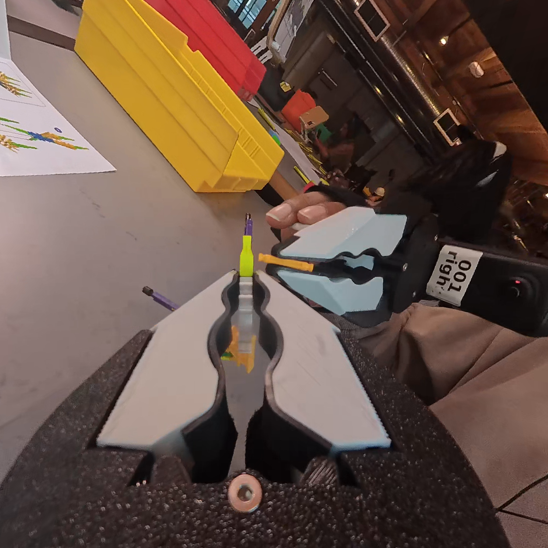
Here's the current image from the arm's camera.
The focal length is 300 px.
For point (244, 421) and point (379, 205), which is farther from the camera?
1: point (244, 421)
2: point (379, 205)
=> 1
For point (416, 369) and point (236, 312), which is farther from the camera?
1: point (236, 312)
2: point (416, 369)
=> 2
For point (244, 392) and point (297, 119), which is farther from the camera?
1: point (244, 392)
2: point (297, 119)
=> 2
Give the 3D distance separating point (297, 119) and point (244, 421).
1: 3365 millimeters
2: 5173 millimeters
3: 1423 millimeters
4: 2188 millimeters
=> 1
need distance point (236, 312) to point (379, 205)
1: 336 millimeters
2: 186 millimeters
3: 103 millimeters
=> 3
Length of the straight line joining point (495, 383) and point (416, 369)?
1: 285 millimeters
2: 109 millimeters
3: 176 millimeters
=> 2
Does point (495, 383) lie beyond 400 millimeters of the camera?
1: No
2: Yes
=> 1
